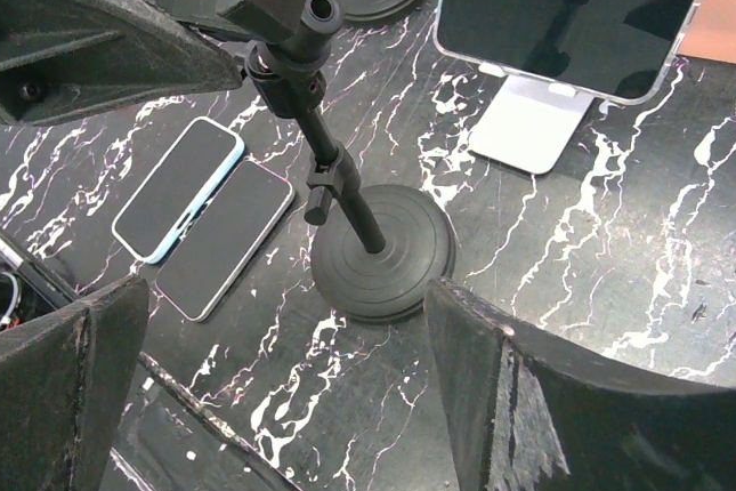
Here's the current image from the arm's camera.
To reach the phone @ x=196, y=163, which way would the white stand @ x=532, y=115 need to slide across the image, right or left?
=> Left
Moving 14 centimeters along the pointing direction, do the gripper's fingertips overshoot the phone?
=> No
